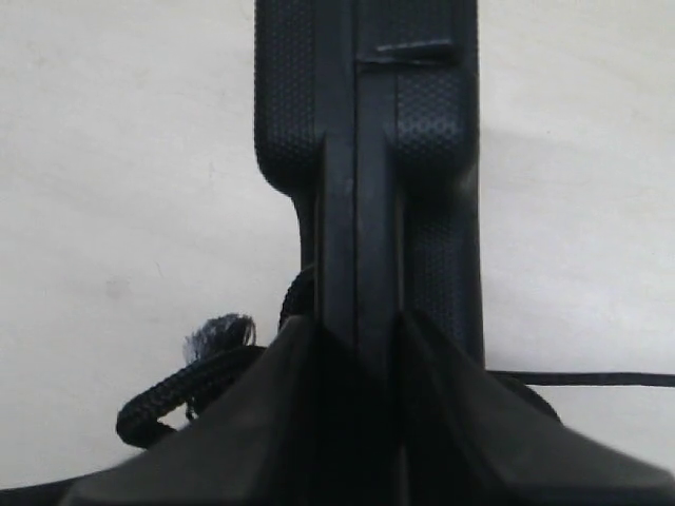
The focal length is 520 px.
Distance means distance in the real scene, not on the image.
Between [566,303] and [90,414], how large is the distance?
0.312 metres

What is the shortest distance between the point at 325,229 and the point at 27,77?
356 mm

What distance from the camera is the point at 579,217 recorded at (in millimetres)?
316

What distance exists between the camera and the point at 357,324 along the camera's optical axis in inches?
4.62

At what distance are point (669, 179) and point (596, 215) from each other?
46 millimetres

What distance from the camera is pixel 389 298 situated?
0.118 m

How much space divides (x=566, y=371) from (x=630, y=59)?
19.3cm

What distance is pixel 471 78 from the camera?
125 millimetres

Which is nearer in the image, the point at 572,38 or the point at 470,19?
the point at 470,19

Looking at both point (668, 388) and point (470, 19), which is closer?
point (470, 19)

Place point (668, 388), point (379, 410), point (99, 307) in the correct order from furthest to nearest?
1. point (99, 307)
2. point (668, 388)
3. point (379, 410)

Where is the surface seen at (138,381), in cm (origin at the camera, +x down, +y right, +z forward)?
(10.4, -13.0, 34.5)

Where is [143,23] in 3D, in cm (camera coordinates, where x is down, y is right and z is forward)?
(-14.1, -13.6, 37.0)

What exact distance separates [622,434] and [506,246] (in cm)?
12.3

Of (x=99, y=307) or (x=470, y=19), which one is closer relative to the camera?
(x=470, y=19)

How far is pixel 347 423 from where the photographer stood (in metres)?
0.116

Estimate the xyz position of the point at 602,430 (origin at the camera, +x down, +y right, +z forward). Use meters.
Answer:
(0.119, 0.152, 0.301)

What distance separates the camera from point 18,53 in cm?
38.3

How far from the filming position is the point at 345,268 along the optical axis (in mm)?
119

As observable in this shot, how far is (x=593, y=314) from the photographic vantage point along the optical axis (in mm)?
309

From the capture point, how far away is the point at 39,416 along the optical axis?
0.351 meters

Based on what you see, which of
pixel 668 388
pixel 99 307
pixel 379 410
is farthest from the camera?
pixel 99 307

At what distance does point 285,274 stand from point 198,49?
0.551ft
